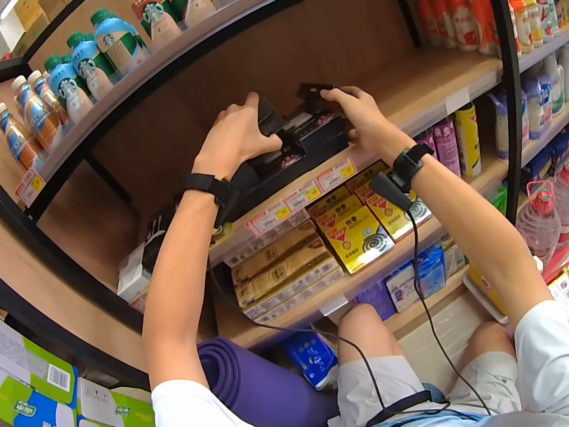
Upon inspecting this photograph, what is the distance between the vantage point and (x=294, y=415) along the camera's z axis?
23.41 inches

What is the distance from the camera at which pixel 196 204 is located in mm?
356

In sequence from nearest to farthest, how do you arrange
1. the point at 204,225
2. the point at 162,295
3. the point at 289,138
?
the point at 162,295 → the point at 204,225 → the point at 289,138

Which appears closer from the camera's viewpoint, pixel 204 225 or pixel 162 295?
pixel 162 295

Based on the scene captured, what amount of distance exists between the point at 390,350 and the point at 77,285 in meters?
0.776

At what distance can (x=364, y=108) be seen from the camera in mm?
413

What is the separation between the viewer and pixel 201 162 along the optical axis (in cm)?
38.1

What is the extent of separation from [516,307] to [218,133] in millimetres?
446

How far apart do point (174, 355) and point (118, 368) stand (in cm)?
32.3

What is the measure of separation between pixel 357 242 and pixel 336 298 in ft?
0.504

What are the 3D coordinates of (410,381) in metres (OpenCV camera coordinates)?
(0.302, 0.422, 0.581)

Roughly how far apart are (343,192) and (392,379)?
54.1 centimetres

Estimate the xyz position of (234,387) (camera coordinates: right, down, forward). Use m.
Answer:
(-0.104, 0.333, 0.477)

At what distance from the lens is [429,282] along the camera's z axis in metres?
0.818

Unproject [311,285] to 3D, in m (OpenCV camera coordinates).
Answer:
(0.066, 0.181, 0.706)

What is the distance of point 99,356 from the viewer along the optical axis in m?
0.454

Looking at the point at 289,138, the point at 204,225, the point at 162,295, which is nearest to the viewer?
the point at 162,295

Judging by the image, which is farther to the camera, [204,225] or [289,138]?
[289,138]

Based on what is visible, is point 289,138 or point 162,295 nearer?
point 162,295

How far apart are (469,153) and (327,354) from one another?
2.288 feet

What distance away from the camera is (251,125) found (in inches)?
16.53

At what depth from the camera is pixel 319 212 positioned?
0.848 metres

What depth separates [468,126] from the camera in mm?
608
